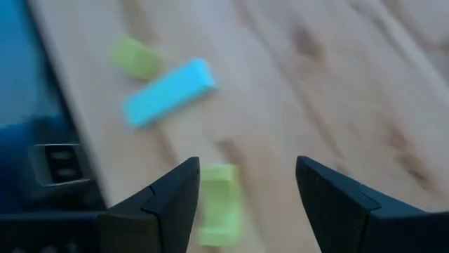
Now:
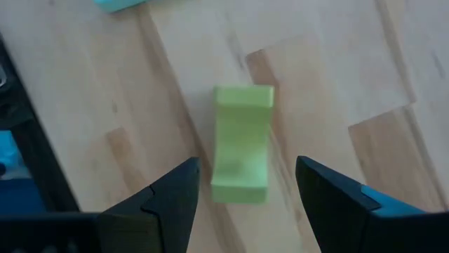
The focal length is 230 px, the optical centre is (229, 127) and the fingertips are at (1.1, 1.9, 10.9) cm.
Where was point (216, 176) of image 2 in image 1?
[205, 227]
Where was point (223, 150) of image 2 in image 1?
[210, 208]
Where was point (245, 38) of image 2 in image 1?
[220, 130]
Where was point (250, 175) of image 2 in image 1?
[227, 224]
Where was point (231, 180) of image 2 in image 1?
[215, 229]
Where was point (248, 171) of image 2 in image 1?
[226, 222]
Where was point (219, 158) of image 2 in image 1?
[207, 216]
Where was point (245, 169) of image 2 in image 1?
[223, 221]
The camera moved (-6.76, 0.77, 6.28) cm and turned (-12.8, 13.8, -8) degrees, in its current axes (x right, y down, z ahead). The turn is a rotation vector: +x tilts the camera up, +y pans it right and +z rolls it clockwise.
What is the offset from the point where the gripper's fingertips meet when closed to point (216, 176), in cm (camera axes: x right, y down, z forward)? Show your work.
Match in image 1: (205, 227)
Lens distortion: small
Without the rotation = (205, 227) rotated by (12.8, -13.8, 8) degrees = (140, 166)
Disparity in x = 140 − 216 = -76 px
Pixels from centre = 140 − 229 = -89 px
Depth = (focal length × move right − pixels from centre × move ahead) ÷ disparity = (230 × (-6.76) − (-89) × 6.28) ÷ (-76) = (-1554.8 − (-558.92)) ÷ (-76) = -995.88 ÷ (-76) = 13.1 cm
Right of the camera = (x − centre x) × depth ÷ focal length = (216 − 229) × 13.1 ÷ 230 = -0.7 cm
Down from the camera = (y − centre y) × depth ÷ focal length = (176 − 127) × 13.1 ÷ 230 = 2.8 cm
Offset = (right, down, depth) − fingertips = (-0.7, 2.8, 13.1) − (1.1, 1.9, 10.9) = (-1.8, 0.9, 2.2) cm
Between the fingers? no
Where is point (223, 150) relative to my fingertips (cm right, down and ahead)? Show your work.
Match in image 1: (210, 208)
Lens distortion: small
Without the rotation = (210, 208) rotated by (12.8, -13.8, 8) degrees = (147, 149)
Disparity in x = 147 − 223 = -76 px
Pixels from centre = 147 − 229 = -82 px
Depth = (focal length × move right − pixels from centre × move ahead) ÷ disparity = (230 × (-6.76) − (-82) × 6.28) ÷ (-76) = (-1554.8 − (-514.96)) ÷ (-76) = -1039.84 ÷ (-76) = 13.7 cm
Right of the camera = (x − centre x) × depth ÷ focal length = (223 − 229) × 13.7 ÷ 230 = -0.4 cm
Down from the camera = (y − centre y) × depth ÷ focal length = (150 − 127) × 13.7 ÷ 230 = 1.4 cm
Offset = (right, down, depth) − fingertips = (-0.4, 1.4, 13.7) − (1.1, 1.9, 10.9) = (-1.5, -0.5, 2.8) cm
Between the fingers? no
